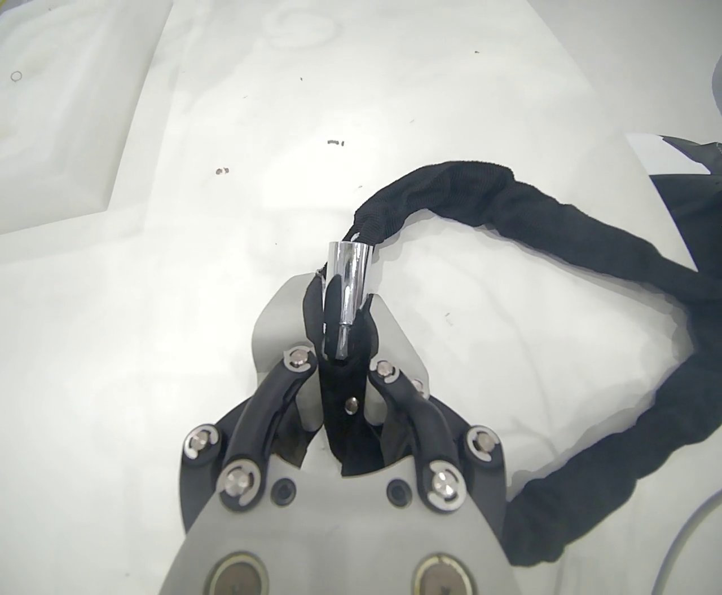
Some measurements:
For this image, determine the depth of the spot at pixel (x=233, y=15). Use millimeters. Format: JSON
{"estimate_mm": 252}
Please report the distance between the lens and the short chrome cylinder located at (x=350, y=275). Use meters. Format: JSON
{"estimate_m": 0.113}
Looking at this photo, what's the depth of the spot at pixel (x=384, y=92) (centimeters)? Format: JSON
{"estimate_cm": 20.2}
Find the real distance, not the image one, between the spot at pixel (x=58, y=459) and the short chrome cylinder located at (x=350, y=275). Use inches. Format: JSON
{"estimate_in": 7.5}
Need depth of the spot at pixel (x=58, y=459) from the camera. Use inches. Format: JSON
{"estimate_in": 5.3}
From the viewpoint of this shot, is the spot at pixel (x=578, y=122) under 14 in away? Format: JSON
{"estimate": true}
